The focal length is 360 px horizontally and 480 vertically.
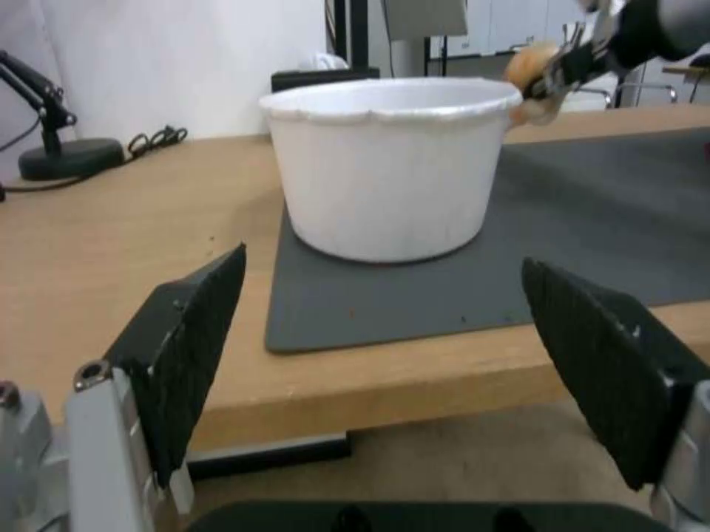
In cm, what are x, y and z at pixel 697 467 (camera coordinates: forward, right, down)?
(6.7, 6.5, 2.9)

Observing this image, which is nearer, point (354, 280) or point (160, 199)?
point (354, 280)

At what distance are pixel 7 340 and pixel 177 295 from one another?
0.767 feet

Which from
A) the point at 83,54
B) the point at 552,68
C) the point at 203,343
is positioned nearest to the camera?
the point at 203,343

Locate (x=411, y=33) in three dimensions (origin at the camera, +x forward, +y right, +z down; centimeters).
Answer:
(183.9, 29.6, -90.4)

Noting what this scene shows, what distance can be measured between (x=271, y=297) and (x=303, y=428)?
8.3 cm

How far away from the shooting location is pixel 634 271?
0.26 meters

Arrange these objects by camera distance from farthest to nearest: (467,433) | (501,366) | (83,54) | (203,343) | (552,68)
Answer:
1. (467,433)
2. (83,54)
3. (552,68)
4. (501,366)
5. (203,343)

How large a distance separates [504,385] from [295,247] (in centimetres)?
18.9

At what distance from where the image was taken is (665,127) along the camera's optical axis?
0.63 meters

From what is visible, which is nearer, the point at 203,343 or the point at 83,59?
the point at 203,343

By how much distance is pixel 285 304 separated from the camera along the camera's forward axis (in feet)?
0.82

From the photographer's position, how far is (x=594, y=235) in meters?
0.31

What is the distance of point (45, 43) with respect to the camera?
65.4 cm

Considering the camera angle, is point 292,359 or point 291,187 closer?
point 292,359

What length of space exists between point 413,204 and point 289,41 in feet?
1.90

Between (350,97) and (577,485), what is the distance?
1.13 m

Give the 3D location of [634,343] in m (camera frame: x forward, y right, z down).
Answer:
(0.077, 0.061, 0.012)

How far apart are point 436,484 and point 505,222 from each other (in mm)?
912

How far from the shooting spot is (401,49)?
267.7 centimetres

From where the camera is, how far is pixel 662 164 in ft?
1.50

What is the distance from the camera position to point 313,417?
0.650 ft

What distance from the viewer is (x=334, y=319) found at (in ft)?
0.77
